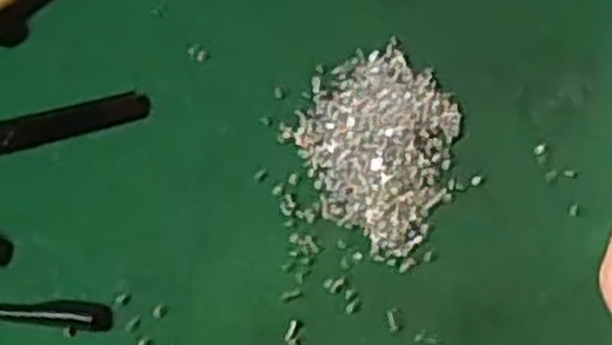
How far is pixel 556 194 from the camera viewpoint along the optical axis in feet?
0.82

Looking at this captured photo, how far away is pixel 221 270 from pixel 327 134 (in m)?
0.05

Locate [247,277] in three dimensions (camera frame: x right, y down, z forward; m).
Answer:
(-0.015, 0.028, 0.250)

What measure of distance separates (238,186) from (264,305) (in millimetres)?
33

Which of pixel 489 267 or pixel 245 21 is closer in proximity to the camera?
pixel 489 267

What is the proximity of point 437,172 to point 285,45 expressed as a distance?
0.06m

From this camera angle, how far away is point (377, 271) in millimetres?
248

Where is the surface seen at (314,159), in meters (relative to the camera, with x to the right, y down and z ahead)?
(0.002, -0.004, 0.257)

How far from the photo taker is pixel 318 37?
26.9cm

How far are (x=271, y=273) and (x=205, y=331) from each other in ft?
0.07

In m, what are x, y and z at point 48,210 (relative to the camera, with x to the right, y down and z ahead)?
(-0.071, 0.010, 0.262)

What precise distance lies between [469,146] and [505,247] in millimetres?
30

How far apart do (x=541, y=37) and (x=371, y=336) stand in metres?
0.10

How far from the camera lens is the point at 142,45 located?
27.1 centimetres

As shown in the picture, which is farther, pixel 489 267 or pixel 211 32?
pixel 211 32

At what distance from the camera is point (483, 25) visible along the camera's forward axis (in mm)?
267

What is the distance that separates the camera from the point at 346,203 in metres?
0.25

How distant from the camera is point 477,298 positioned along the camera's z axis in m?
0.24

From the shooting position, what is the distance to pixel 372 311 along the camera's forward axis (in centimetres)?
24.4

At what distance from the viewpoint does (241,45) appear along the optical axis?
27.0 cm
